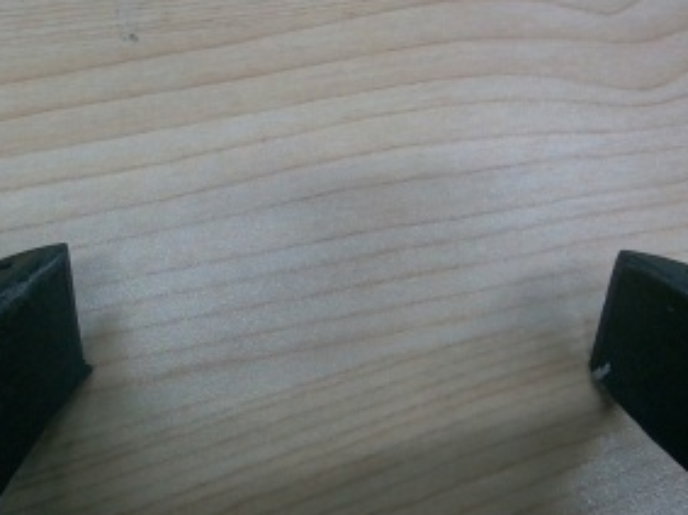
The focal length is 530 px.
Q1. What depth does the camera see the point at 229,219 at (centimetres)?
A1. 12.9cm or so.

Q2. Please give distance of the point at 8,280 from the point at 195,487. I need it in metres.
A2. ~0.059m

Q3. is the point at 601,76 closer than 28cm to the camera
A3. Yep.

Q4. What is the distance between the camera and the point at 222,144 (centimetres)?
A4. Estimated at 13.7cm.

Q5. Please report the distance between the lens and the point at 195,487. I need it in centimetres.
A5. Its depth is about 10.6cm.

